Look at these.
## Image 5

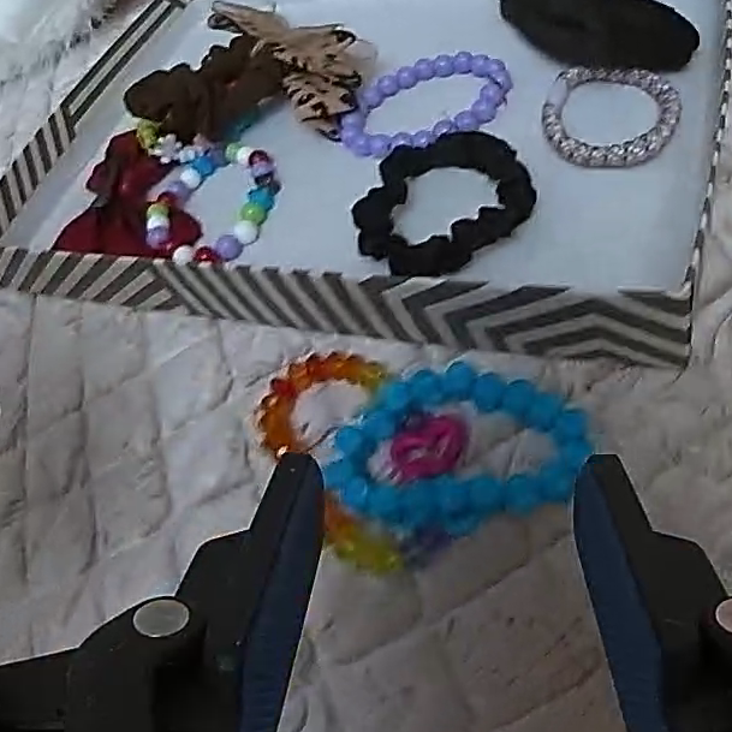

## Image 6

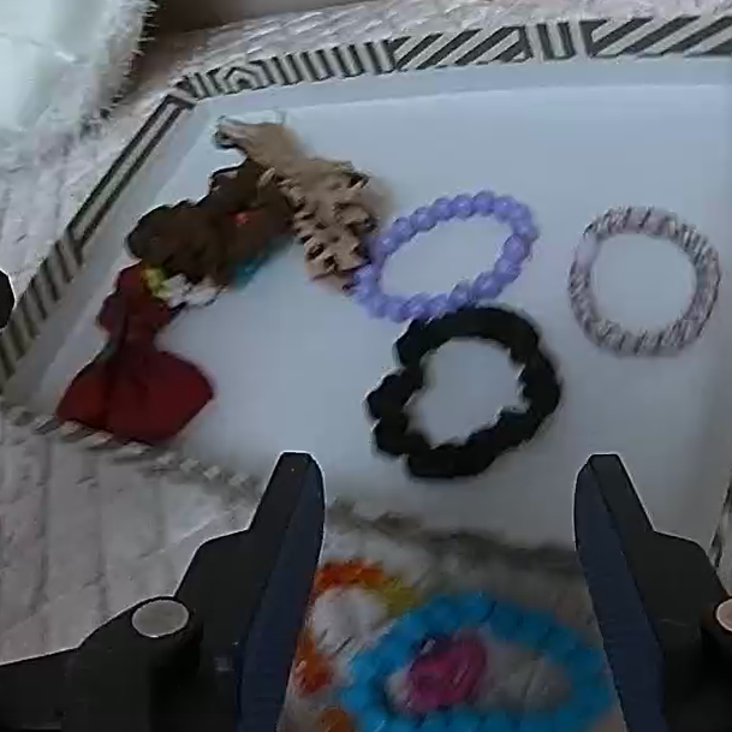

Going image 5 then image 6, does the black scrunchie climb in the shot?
No
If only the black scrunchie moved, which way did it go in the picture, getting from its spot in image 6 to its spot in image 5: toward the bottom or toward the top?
Toward the top
